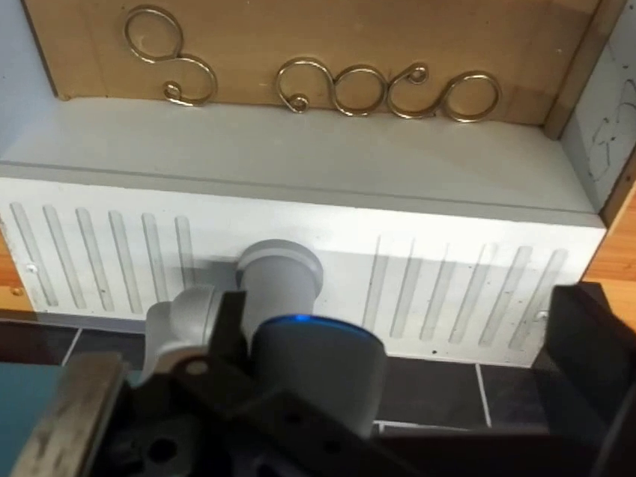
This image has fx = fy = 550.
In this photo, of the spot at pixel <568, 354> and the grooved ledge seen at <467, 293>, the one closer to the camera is the spot at pixel <568, 354>.
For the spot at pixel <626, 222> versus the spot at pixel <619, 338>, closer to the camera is the spot at pixel <619, 338>.
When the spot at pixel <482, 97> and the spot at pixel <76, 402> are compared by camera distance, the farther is the spot at pixel <482, 97>.
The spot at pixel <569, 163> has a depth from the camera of 304mm.
